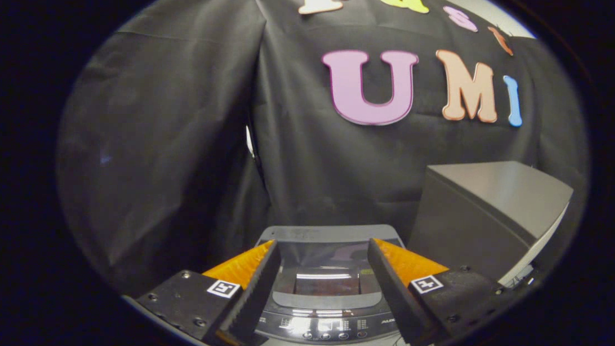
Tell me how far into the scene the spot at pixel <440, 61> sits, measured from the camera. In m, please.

0.304 metres from the camera.

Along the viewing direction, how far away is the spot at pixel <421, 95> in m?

0.364 metres.

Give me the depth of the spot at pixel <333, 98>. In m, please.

0.425 metres, roughly.

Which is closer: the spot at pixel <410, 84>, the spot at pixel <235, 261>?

the spot at pixel <235, 261>

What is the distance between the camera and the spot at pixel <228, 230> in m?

I'd say 0.436 metres.

